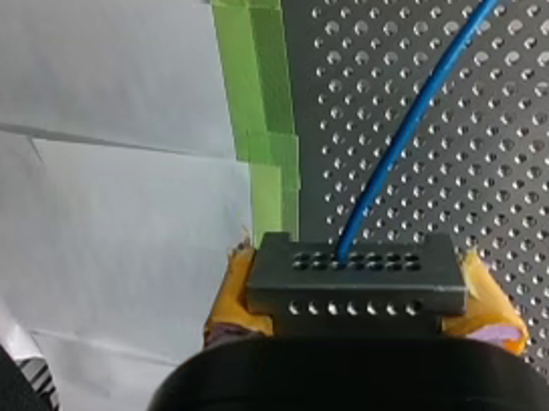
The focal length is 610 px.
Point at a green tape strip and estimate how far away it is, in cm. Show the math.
Position in the image: (263, 154)
Edge pixels: (226, 85), (288, 78)
Span in the image = √((288 − 226)² + (85 − 78)²) = 62 px
Real span ≈ 4.8 cm
Distance = focal length × real span ÷ span in the image = 610 × 4.8 ÷ 62 = 47.2 cm
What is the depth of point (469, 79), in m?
0.408
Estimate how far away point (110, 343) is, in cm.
63.4
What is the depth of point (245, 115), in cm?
45.7
